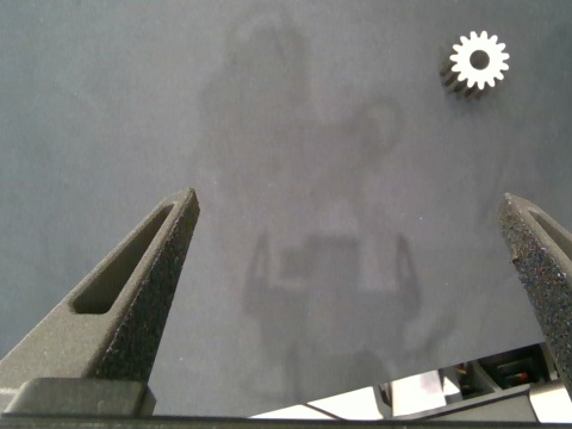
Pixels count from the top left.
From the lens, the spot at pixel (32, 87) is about 319 mm away.
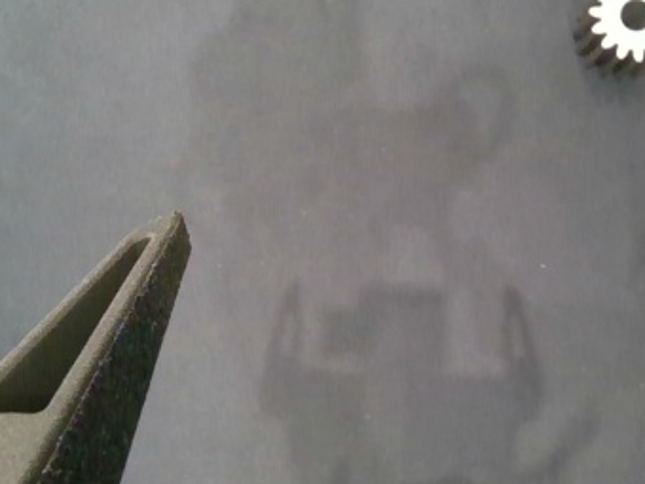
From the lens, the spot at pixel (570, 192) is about 294 mm away.
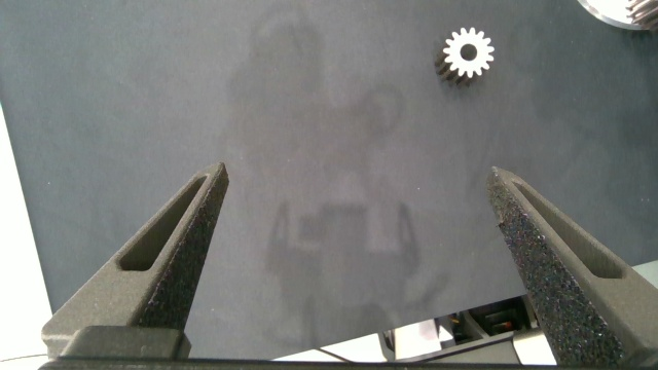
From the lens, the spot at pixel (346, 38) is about 306 mm away.
